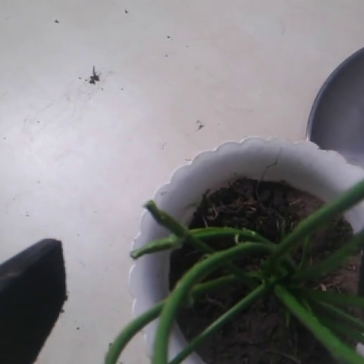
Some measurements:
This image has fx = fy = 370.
What is the fingertip distance to the soil located at (240, 220), in cm? Round it.

7 cm

